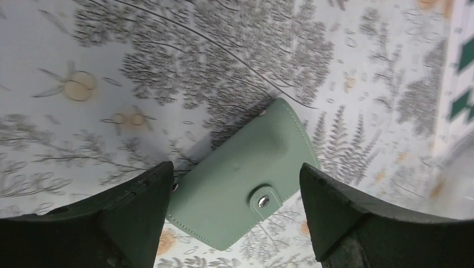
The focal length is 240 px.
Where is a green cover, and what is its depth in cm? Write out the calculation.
Pixel: (249, 170)
Edge pixels: (184, 231), (305, 131)
Span in the image = √((305 − 184)² + (231 − 131)²) = 157 px
Physical span ≈ 10.5 cm
Depth = focal length × physical span ÷ span in the image = 240 × 10.5 ÷ 157 = 16.1 cm
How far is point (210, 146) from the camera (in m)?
0.157
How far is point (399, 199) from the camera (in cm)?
34.6
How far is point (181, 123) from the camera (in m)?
0.140
